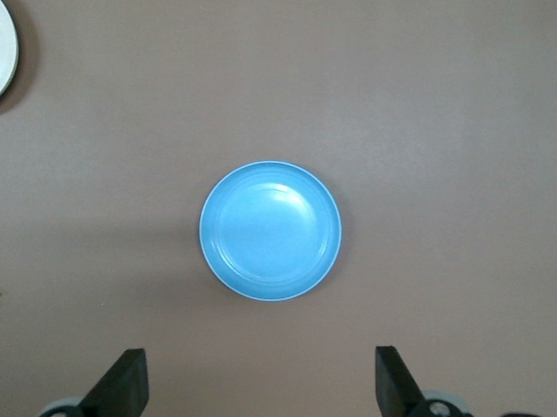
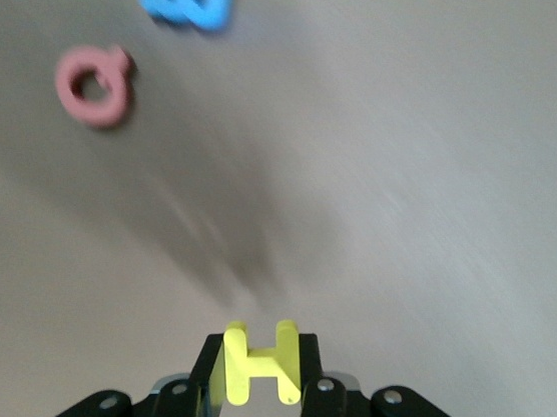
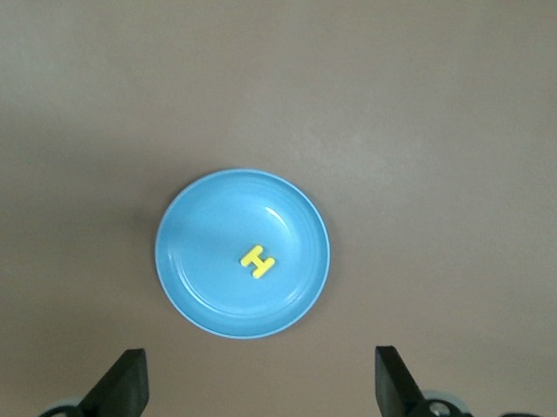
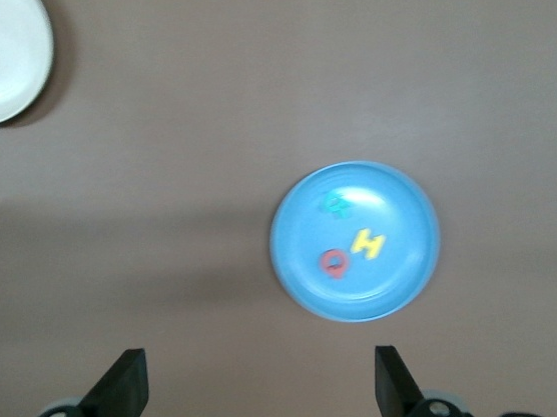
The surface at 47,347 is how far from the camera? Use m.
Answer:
Relative to the camera, the surface at 47,347 sits at a depth of 0.527 m.
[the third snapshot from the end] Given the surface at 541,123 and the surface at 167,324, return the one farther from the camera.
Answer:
From the camera's viewpoint, the farther of the surface at 541,123 and the surface at 167,324 is the surface at 167,324.
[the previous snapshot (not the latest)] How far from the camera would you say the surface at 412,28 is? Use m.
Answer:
The z-distance from the camera to the surface at 412,28 is 0.439 m.
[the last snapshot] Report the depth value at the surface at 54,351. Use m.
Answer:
From the lens, the surface at 54,351 is about 0.527 m away.
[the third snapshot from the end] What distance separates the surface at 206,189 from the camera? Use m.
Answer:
From the lens, the surface at 206,189 is about 0.194 m away.
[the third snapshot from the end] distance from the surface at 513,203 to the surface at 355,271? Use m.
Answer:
The 3D distance between the surface at 513,203 and the surface at 355,271 comes to 0.085 m.
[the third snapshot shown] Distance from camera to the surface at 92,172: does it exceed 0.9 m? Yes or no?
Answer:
No
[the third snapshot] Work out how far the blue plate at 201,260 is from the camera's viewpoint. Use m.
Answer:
The blue plate at 201,260 sits 0.454 m from the camera.
